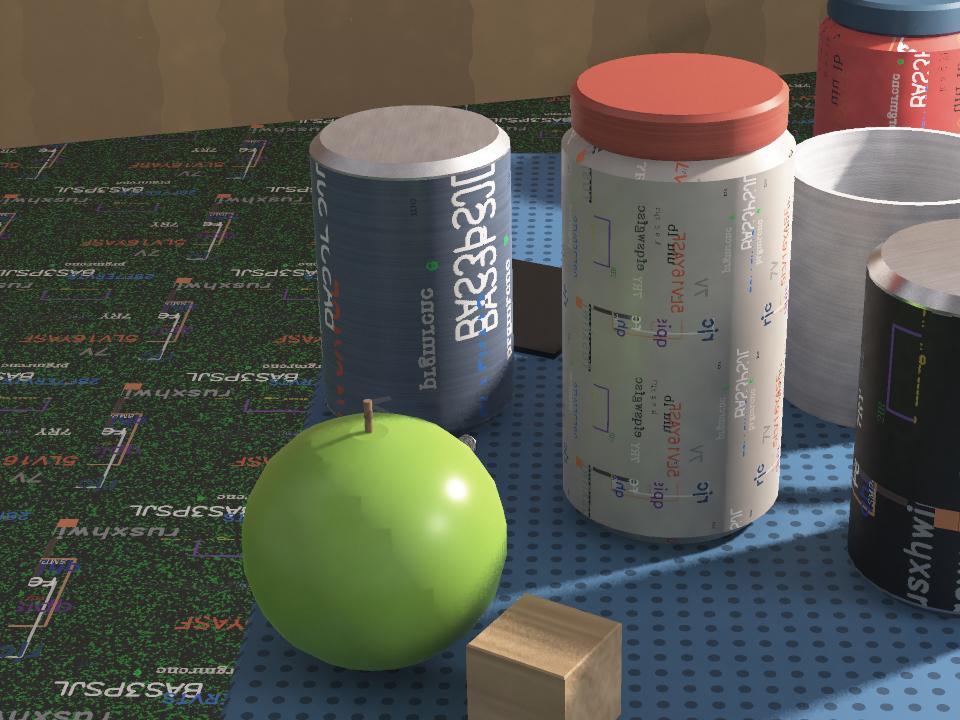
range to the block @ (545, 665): 540 mm
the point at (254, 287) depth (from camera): 3109 mm
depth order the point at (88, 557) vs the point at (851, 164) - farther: the point at (88, 557)
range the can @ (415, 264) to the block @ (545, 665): 202 mm
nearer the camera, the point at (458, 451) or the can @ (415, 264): the point at (458, 451)
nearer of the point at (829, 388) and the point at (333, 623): the point at (333, 623)
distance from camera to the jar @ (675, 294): 614 mm
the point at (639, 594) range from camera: 632 mm
